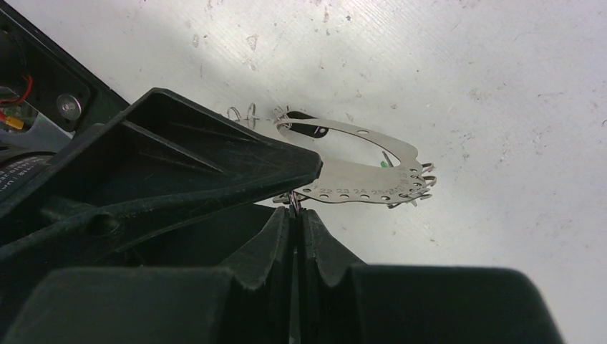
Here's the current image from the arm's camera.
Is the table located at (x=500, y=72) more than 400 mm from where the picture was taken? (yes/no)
no

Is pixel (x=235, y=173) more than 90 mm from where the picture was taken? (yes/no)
yes

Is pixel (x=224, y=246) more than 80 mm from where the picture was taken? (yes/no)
yes

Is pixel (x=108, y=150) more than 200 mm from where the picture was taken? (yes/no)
no

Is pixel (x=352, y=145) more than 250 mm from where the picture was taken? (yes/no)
yes

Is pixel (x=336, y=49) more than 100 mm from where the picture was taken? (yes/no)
yes

